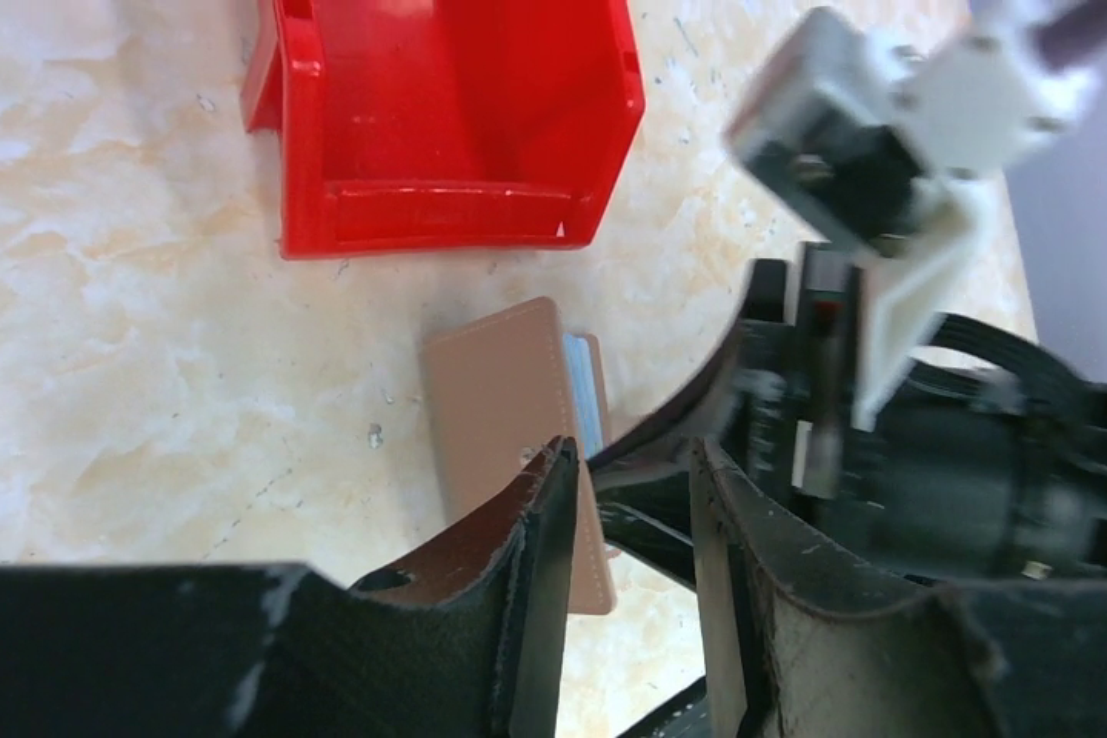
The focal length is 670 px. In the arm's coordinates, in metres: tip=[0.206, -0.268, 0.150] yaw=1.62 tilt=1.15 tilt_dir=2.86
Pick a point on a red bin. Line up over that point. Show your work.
Red bin: pixel (445, 216)
Going straight down, the gripper lands at: (423, 466)
Error right in the picture ≈ -0.012 m (measured parallel to the ground, though from here the point appears right of the landing spot)
Error up in the picture ≈ 0.087 m
Picture right, in the arm's axes = (cos(yaw), sin(yaw)) = (cos(1.62), sin(1.62)) = (-0.049, 0.999)
Picture up, in the arm's axes = (-sin(yaw), cos(yaw)) = (-0.999, -0.049)
Move = error right * picture right + error up * picture up = -0.012 * (-0.049, 0.999) + 0.087 * (-0.999, -0.049) = (-0.086, -0.016) m
New position = tip + move = (0.206, -0.268) + (-0.086, -0.016) = (0.120, -0.284) m
Distance to move = sqrt((-0.086)^2 + (-0.016)^2) = 0.087 m
Lined up before moving (within 0.02 m)? 0.087 >= 0.02, so no
